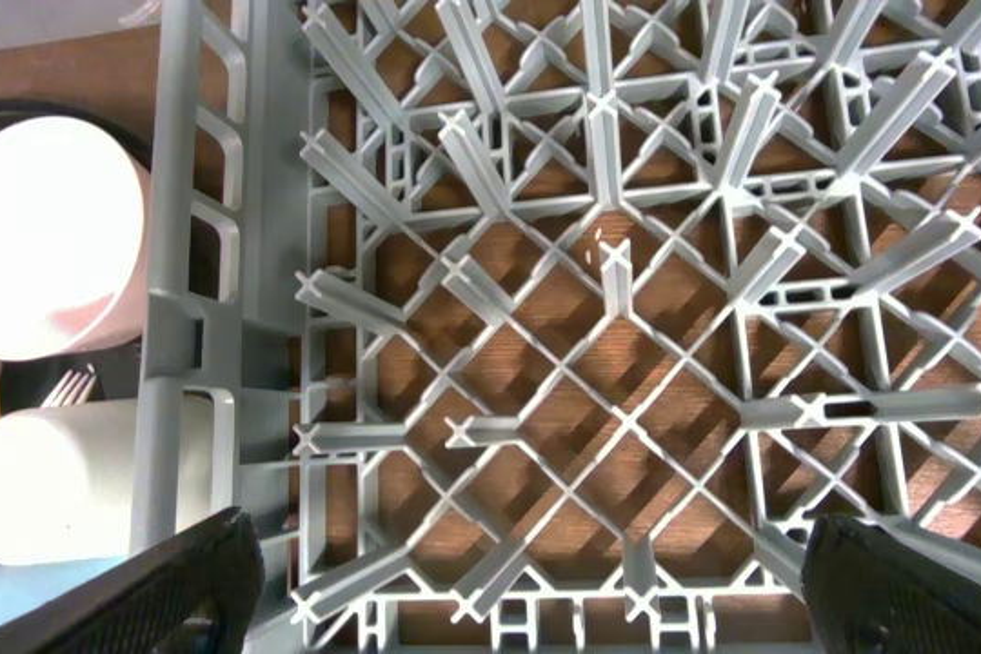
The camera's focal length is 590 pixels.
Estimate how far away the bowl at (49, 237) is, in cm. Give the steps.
Actual size ≈ 11.8 cm
Edges: (54, 117), (54, 355)
Size in pixels = 355 - 117 = 238 px
Depth = focal length · actual size / size in pixels = 590 · 11.8 / 238 = 29.3 cm
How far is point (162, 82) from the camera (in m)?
0.220
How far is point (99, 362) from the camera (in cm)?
31.7
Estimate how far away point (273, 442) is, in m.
0.262
